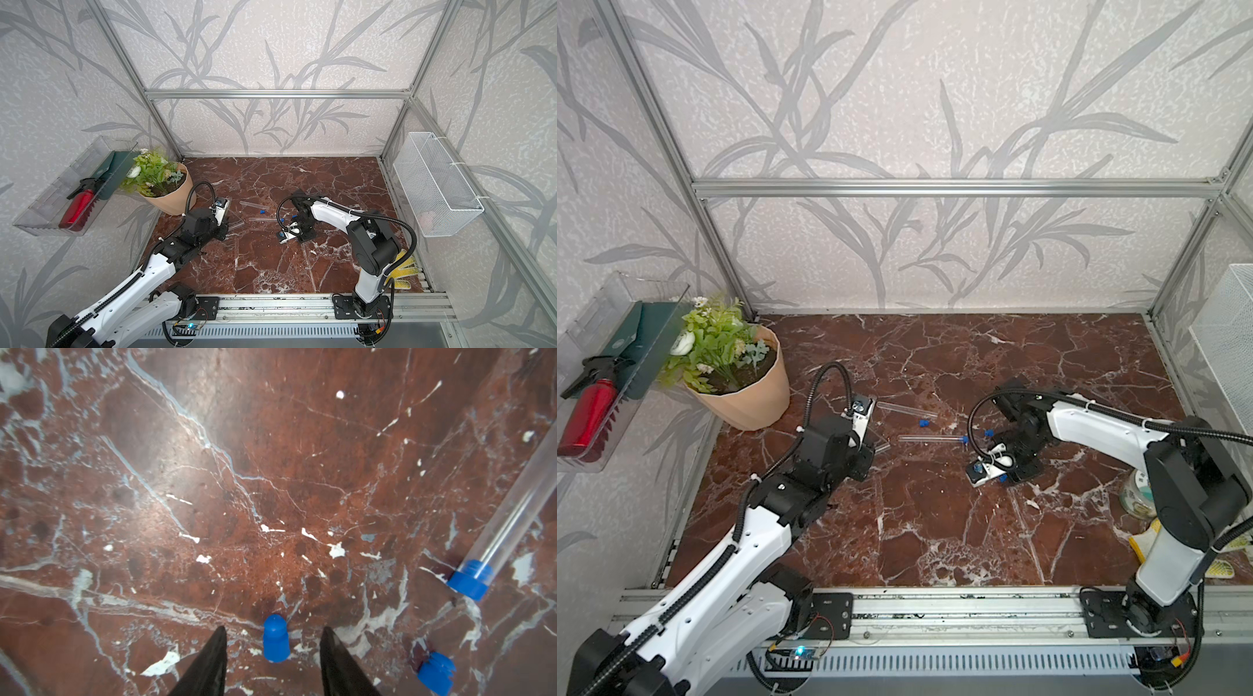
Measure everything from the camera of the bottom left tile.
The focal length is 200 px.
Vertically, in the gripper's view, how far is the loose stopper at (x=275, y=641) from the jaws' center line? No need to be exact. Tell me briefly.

The loose stopper at (x=275, y=641) is 24 millimetres down.

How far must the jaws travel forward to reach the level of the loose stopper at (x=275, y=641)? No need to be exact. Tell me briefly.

Still 13 millimetres.

